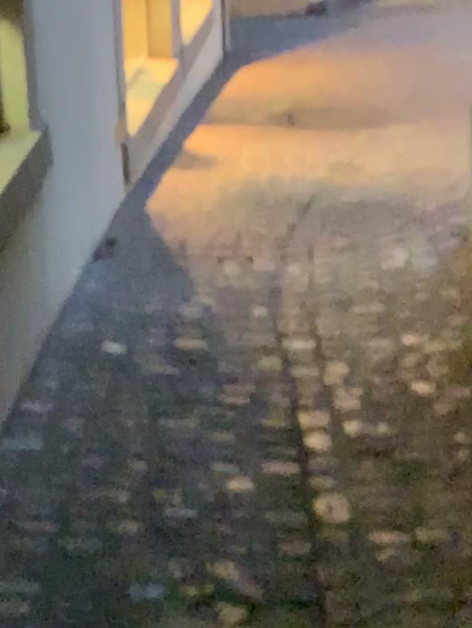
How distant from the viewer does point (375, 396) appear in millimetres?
3358

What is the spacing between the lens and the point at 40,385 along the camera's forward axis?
11.1 feet

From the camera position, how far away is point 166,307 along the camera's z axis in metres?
4.02

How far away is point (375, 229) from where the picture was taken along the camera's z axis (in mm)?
4924

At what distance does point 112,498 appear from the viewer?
2784mm

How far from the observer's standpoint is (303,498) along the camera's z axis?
281 cm

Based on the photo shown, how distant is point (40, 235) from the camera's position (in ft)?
11.9

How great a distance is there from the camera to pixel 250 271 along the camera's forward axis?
14.5 feet

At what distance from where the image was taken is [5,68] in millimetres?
3246
